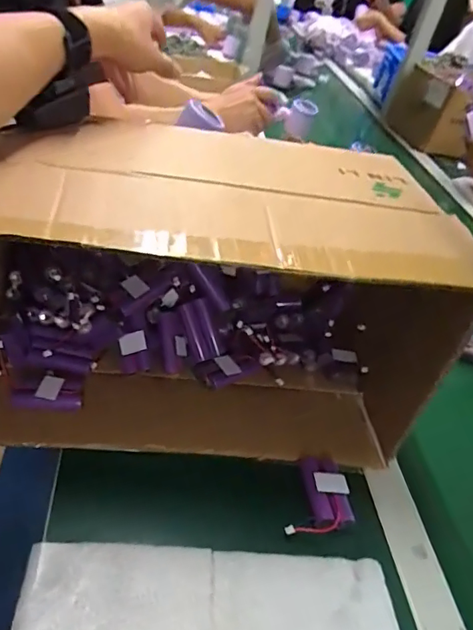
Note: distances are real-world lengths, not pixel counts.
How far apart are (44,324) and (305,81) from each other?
5.319ft

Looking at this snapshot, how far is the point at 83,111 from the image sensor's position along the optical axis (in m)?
0.49

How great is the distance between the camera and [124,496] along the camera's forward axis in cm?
42.4

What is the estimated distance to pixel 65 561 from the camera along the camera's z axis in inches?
13.80

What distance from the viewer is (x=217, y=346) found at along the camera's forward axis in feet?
1.92

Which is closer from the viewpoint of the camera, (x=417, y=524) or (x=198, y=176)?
(x=198, y=176)

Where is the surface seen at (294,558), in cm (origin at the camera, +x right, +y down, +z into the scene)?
(4.7, 20.1, 39.3)

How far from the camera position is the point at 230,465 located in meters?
0.46

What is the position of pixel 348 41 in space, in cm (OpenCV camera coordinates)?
(44.1, -110.7, 234.9)

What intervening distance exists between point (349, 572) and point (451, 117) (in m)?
1.36

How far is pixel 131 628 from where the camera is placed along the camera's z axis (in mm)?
318

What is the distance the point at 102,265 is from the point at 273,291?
0.673 feet

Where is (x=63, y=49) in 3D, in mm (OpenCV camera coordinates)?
(-141, -208, 423)

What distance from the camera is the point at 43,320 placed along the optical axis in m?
0.52

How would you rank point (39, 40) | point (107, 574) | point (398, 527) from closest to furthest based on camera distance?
point (107, 574) → point (39, 40) → point (398, 527)

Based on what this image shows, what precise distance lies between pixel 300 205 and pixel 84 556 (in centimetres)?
33.0

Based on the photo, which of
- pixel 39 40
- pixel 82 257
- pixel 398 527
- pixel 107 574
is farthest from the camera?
pixel 82 257

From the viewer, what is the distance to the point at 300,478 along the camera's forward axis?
17.91 inches

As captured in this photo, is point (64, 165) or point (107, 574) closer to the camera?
point (107, 574)

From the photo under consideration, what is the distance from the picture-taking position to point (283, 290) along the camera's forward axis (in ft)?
2.04

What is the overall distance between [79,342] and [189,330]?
4.84 inches

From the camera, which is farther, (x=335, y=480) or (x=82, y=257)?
(x=82, y=257)

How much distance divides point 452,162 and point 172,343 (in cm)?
122.7
